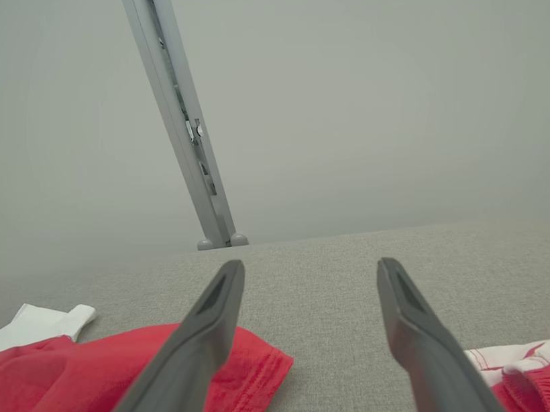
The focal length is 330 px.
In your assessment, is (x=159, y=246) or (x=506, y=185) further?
(x=159, y=246)

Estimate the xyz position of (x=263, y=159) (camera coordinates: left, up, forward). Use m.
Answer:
(0.023, 0.095, 0.703)

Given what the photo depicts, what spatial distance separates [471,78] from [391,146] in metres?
0.177

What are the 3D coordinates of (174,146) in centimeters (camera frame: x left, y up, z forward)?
(20.2, 11.9, 70.9)

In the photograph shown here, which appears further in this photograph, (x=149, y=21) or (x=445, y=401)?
(x=149, y=21)

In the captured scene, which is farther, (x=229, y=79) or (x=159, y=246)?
(x=159, y=246)

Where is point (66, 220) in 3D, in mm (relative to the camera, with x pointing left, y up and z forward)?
(485, -36, 813)

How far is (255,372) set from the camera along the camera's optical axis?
0.697 feet

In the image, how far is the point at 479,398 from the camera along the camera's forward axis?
0.182 ft

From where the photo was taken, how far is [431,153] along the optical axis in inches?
25.33

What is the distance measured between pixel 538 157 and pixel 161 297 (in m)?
0.717

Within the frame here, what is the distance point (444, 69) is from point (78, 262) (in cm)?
92.0

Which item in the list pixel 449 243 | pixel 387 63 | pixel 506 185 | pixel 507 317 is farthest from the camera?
pixel 506 185

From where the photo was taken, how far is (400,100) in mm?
614

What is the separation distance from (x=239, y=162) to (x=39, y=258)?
58.9 cm

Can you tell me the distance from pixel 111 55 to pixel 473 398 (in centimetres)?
74.5

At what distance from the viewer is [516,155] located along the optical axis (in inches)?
24.32

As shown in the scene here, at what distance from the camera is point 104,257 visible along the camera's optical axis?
842mm

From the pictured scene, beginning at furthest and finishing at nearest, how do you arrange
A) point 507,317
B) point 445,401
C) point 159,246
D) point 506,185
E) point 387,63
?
point 159,246 > point 506,185 > point 387,63 > point 507,317 > point 445,401

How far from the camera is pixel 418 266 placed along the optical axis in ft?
1.139

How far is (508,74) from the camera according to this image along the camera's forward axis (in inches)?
22.28

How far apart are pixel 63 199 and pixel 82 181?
0.074 m

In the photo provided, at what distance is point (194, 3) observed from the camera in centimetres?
60.4
